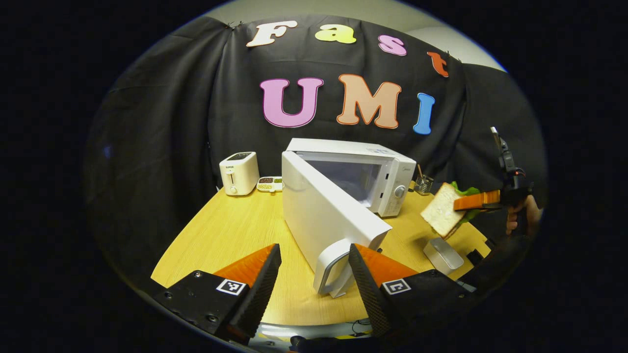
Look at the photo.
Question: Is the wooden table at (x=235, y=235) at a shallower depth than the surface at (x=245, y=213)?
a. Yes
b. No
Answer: a

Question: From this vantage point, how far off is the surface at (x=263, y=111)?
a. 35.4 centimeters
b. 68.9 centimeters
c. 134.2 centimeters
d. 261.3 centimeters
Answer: b

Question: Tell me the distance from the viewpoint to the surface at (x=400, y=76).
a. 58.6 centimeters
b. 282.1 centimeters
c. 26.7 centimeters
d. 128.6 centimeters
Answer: a

